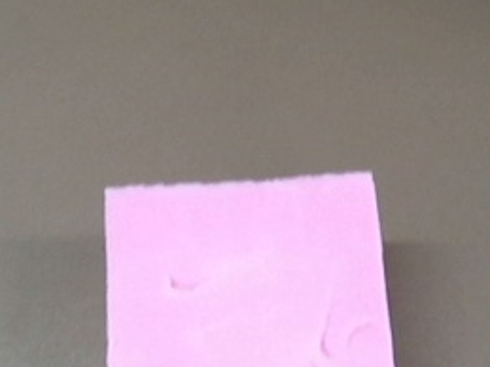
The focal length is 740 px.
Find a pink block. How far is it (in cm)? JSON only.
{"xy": [246, 292], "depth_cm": 16.0}
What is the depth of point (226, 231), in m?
0.164
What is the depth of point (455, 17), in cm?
24.2
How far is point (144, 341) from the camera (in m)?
0.157
